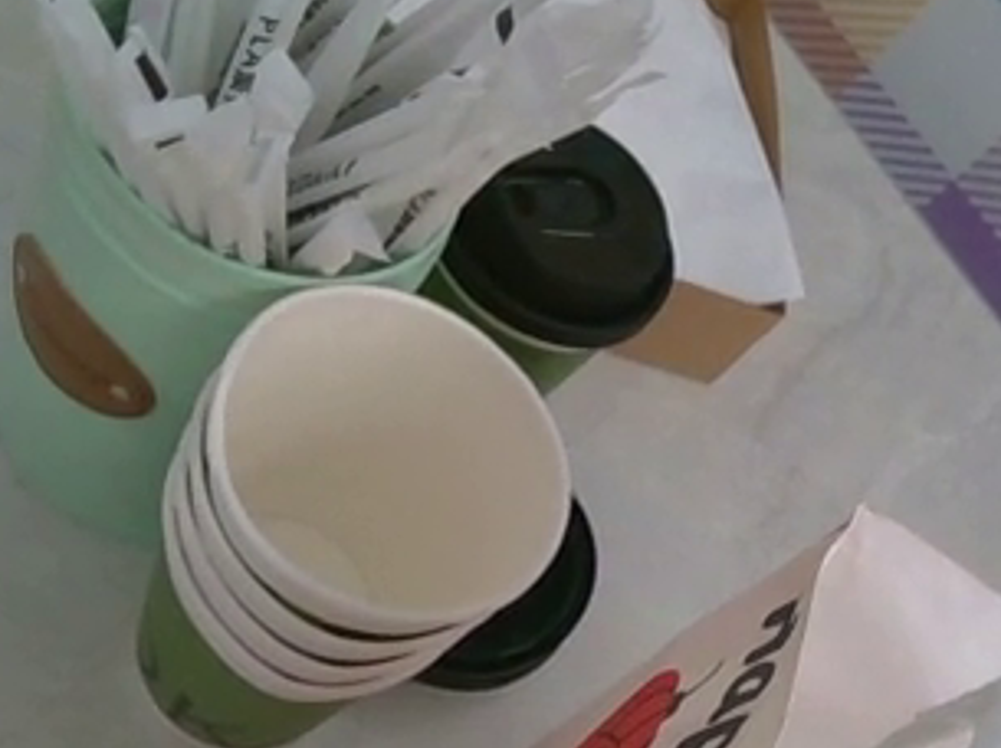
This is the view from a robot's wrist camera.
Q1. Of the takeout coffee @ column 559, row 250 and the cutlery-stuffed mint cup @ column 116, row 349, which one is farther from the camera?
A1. The takeout coffee.

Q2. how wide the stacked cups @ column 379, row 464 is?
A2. 81 mm.

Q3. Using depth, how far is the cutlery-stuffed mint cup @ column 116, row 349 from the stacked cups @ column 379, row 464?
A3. 76 mm.

